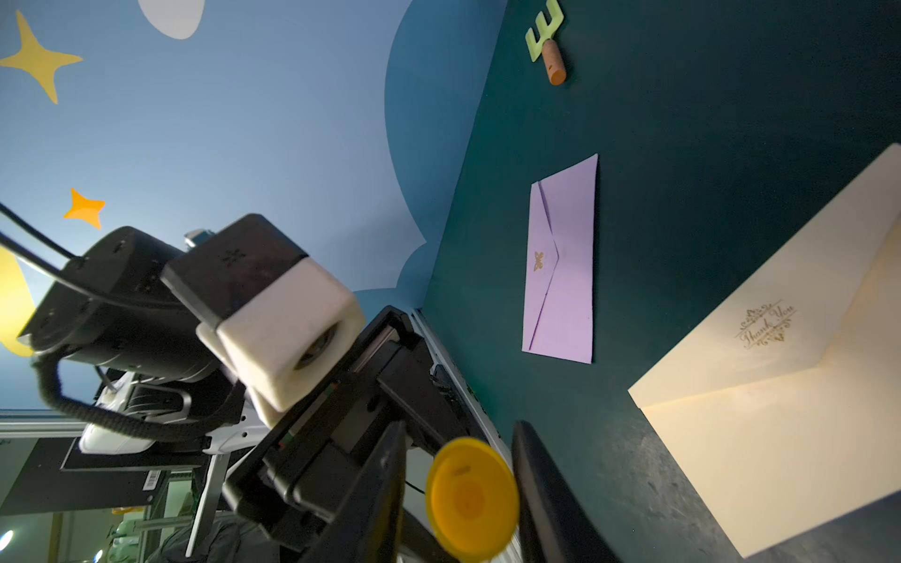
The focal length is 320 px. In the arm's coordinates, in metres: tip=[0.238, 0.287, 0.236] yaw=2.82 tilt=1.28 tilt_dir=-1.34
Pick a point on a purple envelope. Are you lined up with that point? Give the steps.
Purple envelope: pixel (558, 327)
Going straight down, the gripper lands at: (467, 444)
Error right in the picture ≈ -0.158 m (as if seen from straight overhead; perspective puts the point's pixel right of the landing spot)
Error up in the picture ≈ 0.114 m
Picture right, in the arm's axes = (cos(yaw), sin(yaw)) = (cos(2.82), sin(2.82)) = (-0.949, 0.316)
Picture up, in the arm's axes = (-sin(yaw), cos(yaw)) = (-0.316, -0.949)
Move = error right × picture right + error up × picture up = -0.158 × (-0.949, 0.316) + 0.114 × (-0.316, -0.949) = (0.114, -0.158) m
New position = tip + move = (0.238, 0.287) + (0.114, -0.158) = (0.352, 0.129) m
Length of the move = √(0.114² + (-0.158)²) = 0.195 m
Lined up (within 0.02 m)? 0.195 ≥ 0.02, so no
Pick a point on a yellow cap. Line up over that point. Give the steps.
Yellow cap: pixel (470, 485)
Going straight down, the gripper lands at: (467, 444)
Error right in the picture ≈ 0.004 m
Error up in the picture ≈ -0.009 m
Picture right, in the arm's axes = (cos(yaw), sin(yaw)) = (cos(2.82), sin(2.82)) = (-0.949, 0.316)
Picture up, in the arm's axes = (-sin(yaw), cos(yaw)) = (-0.316, -0.949)
Move = error right × picture right + error up × picture up = 0.004 × (-0.949, 0.316) + (-0.009) × (-0.316, -0.949) = (-0.001, 0.010) m
New position = tip + move = (0.238, 0.287) + (-0.001, 0.010) = (0.237, 0.297) m
Length of the move = √((-0.001)² + 0.010²) = 0.010 m
Lined up before the move (within 0.02 m)? 0.010 < 0.02, so yes
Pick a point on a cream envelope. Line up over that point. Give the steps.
Cream envelope: pixel (767, 401)
Going straight down, the gripper lands at: (467, 444)
Error right in the picture ≈ 0.001 m
Error up in the picture ≈ 0.023 m
Picture right, in the arm's axes = (cos(yaw), sin(yaw)) = (cos(2.82), sin(2.82)) = (-0.949, 0.316)
Picture up, in the arm's axes = (-sin(yaw), cos(yaw)) = (-0.316, -0.949)
Move = error right × picture right + error up × picture up = 0.001 × (-0.949, 0.316) + 0.023 × (-0.316, -0.949) = (-0.008, -0.022) m
New position = tip + move = (0.238, 0.287) + (-0.008, -0.022) = (0.230, 0.265) m
Length of the move = √((-0.008)² + (-0.022)²) = 0.023 m
Lined up before the move (within 0.02 m)? 0.023 ≥ 0.02, so no
